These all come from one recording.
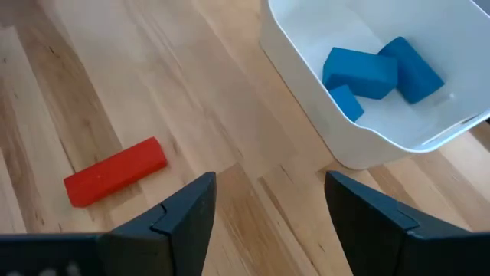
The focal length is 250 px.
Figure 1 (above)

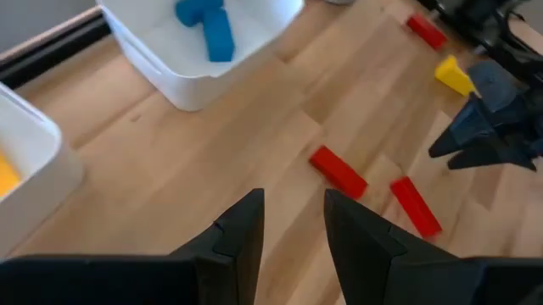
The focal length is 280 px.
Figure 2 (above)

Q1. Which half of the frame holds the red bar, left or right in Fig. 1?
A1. Left.

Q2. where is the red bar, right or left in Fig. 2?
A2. Right.

